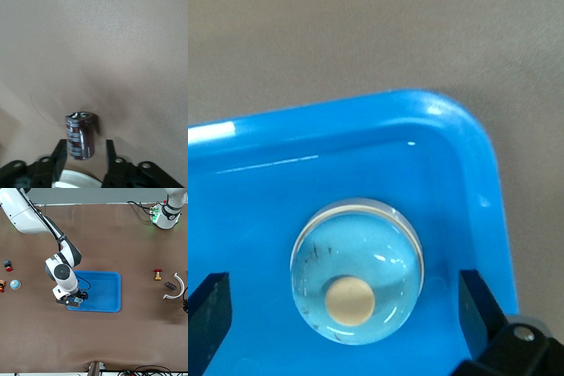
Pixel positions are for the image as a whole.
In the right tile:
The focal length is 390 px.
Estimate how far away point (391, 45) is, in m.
0.187
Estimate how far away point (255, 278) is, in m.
0.199
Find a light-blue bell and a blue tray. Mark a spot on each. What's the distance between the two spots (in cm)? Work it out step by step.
Light-blue bell: at (355, 271), depth ≈ 15.7 cm
Blue tray: at (348, 109), depth ≈ 16.1 cm
Offset across the image ≈ 6.6 cm
Depth offset = 16.1 − 15.7 = 0.4 cm
Straight-line distance = √(offset across the image² + depth offset²) = √(6.6² + 0.4²) = 6.6 cm
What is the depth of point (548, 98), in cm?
18.4
